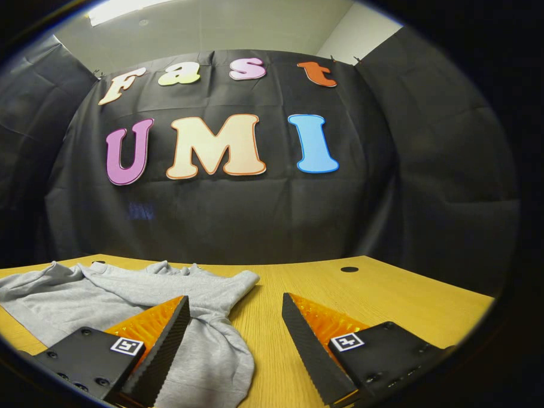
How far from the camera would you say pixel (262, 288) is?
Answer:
42.7cm from the camera.
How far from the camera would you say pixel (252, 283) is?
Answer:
40.9cm from the camera.
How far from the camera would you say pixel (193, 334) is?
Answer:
18.8cm from the camera.
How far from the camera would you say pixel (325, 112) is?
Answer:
72.5cm from the camera.
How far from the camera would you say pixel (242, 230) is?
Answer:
66.0cm from the camera.
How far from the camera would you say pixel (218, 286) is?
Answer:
37.8cm from the camera.
